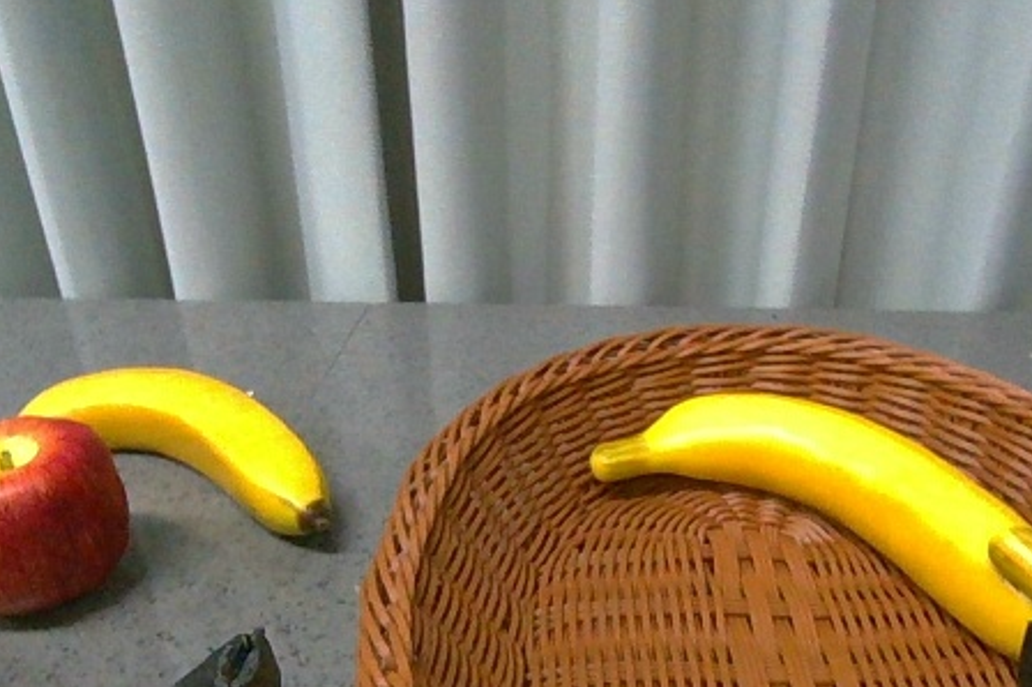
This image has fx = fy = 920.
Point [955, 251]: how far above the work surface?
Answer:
1.4 in.
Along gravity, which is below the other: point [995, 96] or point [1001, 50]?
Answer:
Point [995, 96].
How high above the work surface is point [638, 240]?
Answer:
1.6 in.
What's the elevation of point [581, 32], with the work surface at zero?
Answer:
6.7 in.
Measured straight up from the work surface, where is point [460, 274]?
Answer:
0.7 in.
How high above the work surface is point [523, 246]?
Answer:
1.2 in.
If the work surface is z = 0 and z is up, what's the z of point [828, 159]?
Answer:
3.8 in.
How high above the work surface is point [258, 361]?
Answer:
0.0 in.
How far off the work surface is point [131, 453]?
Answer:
0.0 in.
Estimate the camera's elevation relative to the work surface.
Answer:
8.9 in.
